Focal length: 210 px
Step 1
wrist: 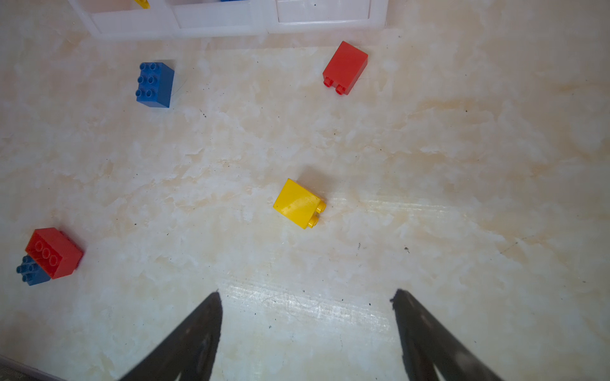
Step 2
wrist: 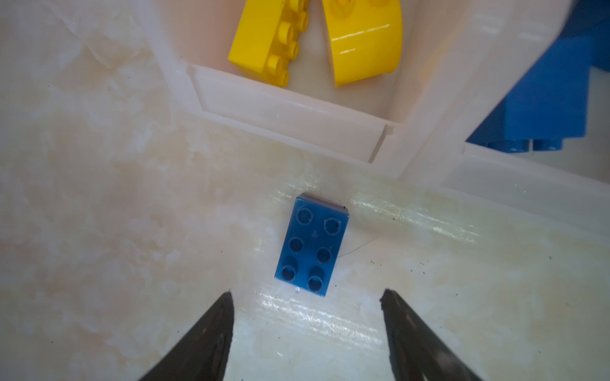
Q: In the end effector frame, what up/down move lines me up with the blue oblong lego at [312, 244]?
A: 0.3 centimetres up
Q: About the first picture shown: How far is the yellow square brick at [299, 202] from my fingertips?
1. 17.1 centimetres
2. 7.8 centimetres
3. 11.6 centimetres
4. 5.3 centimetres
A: 3. 11.6 centimetres
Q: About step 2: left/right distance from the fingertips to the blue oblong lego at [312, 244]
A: 0.4 centimetres to the right
